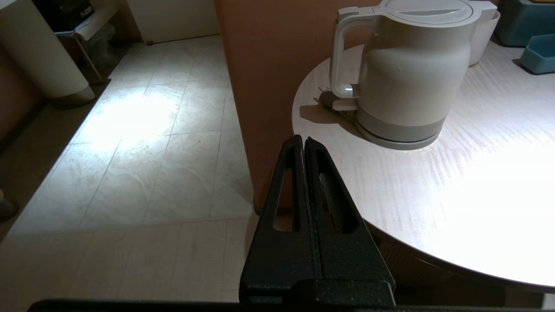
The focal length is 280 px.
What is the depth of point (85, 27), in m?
1.390
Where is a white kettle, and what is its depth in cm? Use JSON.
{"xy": [412, 74], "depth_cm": 35.8}
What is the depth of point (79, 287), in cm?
108.8
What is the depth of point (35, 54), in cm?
123.7
